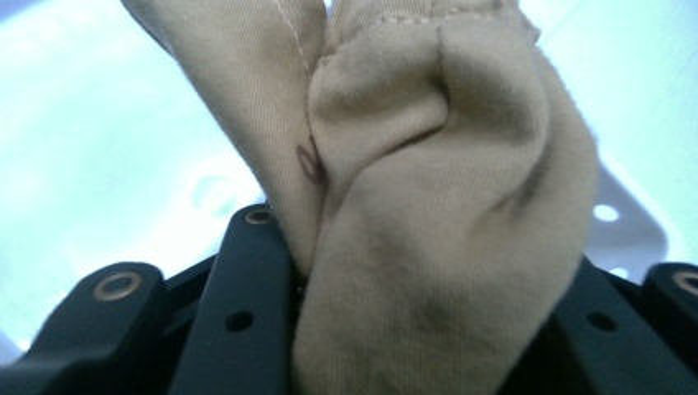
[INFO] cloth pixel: (x=437, y=190)
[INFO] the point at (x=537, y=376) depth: 0.06 m
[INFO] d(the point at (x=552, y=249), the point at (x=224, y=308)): 0.05 m
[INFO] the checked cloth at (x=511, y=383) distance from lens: not in the image
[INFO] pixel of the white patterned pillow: not visible
